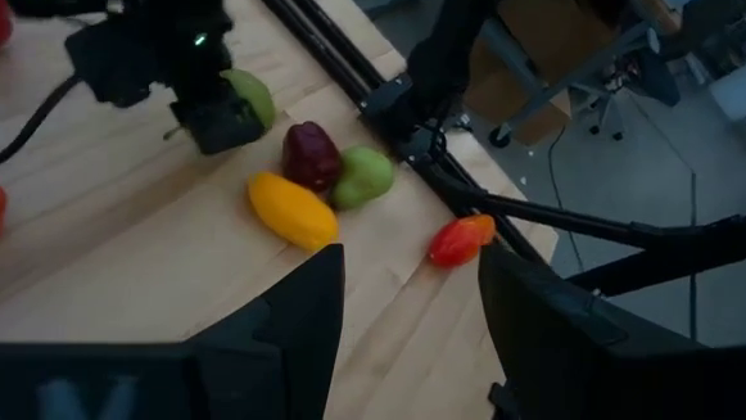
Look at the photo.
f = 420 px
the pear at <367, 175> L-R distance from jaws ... left: 2.4 cm
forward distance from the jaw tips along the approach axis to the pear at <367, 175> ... 38.9 cm
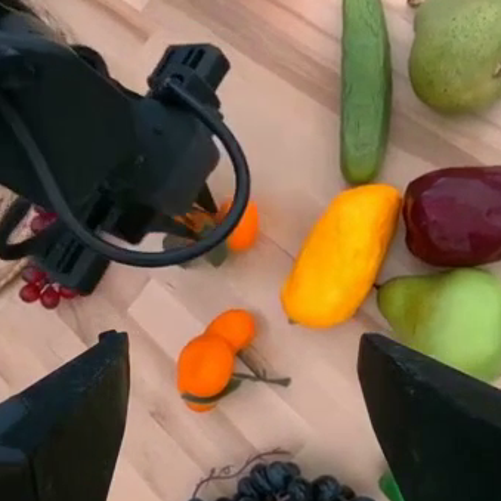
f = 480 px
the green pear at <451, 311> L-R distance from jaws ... right: 13.8 cm
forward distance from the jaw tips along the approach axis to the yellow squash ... 20.9 cm
